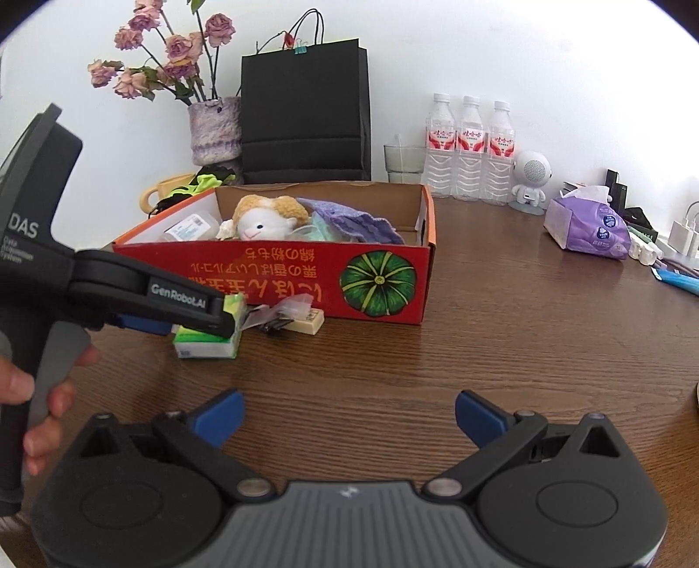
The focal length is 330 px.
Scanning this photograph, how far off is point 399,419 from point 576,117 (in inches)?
29.32

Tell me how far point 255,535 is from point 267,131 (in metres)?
0.668

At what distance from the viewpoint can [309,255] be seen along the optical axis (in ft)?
0.799

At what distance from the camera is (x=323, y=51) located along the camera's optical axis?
453 mm

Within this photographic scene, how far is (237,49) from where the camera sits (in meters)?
0.537

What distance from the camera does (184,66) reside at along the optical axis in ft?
1.358

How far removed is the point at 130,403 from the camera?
19.5cm

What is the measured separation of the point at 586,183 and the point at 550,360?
0.616 metres

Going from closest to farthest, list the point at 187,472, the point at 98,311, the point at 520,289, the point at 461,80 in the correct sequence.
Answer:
the point at 187,472, the point at 98,311, the point at 520,289, the point at 461,80

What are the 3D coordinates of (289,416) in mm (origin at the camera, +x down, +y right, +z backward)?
(63, -38, -193)

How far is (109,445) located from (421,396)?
180mm

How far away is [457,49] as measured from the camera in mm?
475

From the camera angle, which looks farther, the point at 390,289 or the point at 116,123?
the point at 116,123

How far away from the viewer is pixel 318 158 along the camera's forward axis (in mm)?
568

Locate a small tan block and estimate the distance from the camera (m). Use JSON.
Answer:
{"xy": [308, 322], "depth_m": 0.253}

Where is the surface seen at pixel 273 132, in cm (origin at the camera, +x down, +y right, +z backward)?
(-36.1, -15.3, -55.5)

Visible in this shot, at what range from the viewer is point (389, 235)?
294mm

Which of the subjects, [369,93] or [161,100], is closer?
[369,93]
